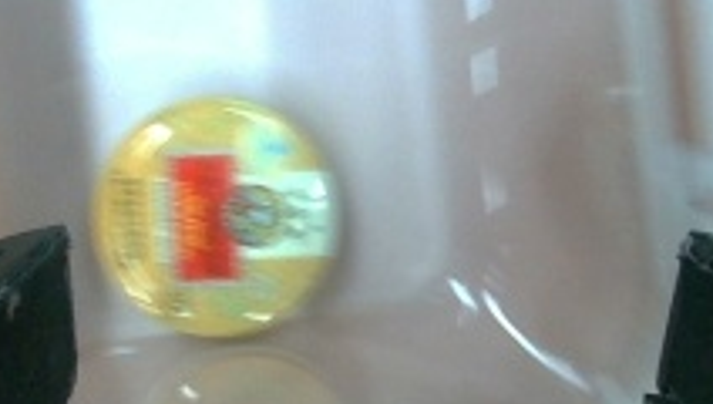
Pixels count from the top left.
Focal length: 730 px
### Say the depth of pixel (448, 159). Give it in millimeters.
242

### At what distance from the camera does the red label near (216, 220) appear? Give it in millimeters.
219

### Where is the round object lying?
In the shiny, pale container

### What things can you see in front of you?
A round badge-like object, a shiny container and your gripper's fingers

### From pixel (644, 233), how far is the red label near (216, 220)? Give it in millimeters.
140

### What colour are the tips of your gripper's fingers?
The tips of my gripper's fingers are black.

